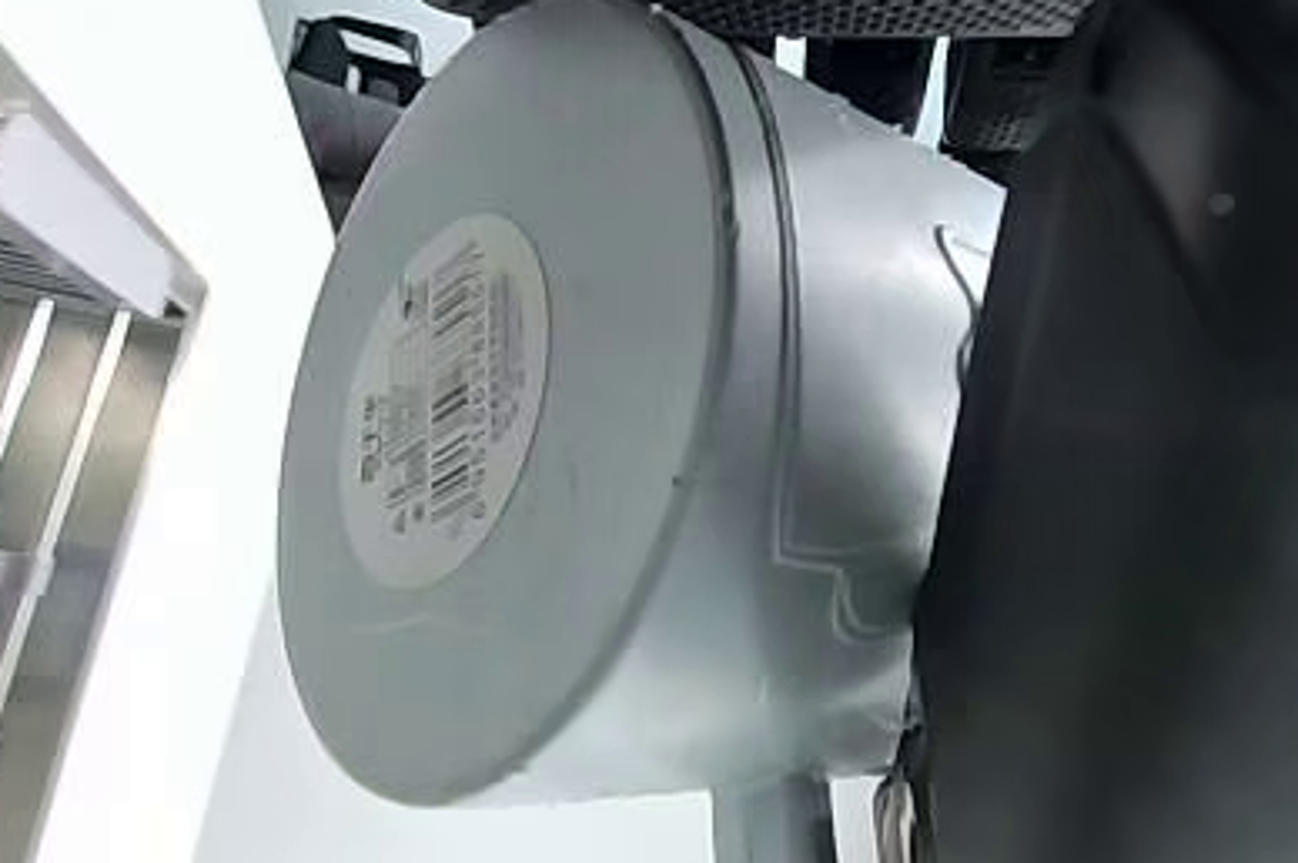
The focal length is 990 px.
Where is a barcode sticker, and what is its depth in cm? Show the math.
Location: (453, 372)
Edge pixels: (402, 588), (487, 220)
Span in pixels = √((487 − 402)² + (588 − 220)²) = 378 px
True span ≈ 3.3 cm
Distance = focal length × true span / span in pixels = 990 × 3.3 / 378 = 8.6 cm
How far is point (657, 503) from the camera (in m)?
0.07
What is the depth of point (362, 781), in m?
0.08
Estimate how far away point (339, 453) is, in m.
0.10
